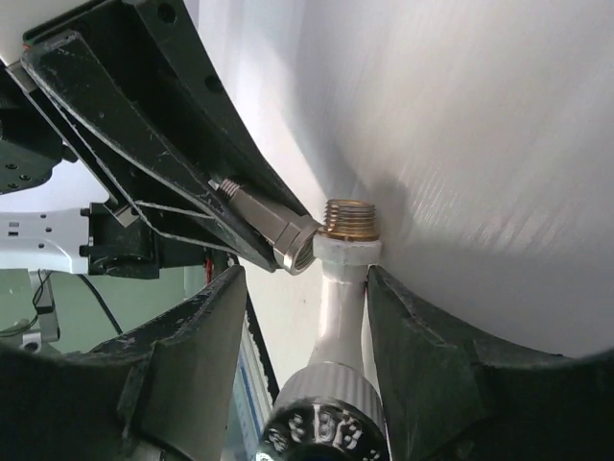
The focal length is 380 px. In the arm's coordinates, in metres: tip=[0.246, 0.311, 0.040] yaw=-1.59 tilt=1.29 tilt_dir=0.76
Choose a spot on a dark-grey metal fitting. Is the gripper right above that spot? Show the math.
Dark-grey metal fitting: at (289, 230)
Where the gripper would land: (325, 270)
Offset right in the image ≈ -0.017 m
Offset up in the image ≈ 0.015 m
Image right, in the arm's axes = (cos(yaw), sin(yaw)) = (cos(-1.59), sin(-1.59)) = (-0.019, -1.000)
Image up, in the arm's axes = (-sin(yaw), cos(yaw)) = (1.000, -0.019)
Move = offset right × image right + offset up × image up = -0.017 × (-0.019, -1.000) + 0.015 × (1.000, -0.019) = (0.015, 0.017) m
New position = tip + move = (0.246, 0.311) + (0.015, 0.017) = (0.261, 0.328) m
Distance to move = √(0.015² + 0.017²) = 0.023 m
Lined up (within 0.02 m)? 0.023 ≥ 0.02, so no
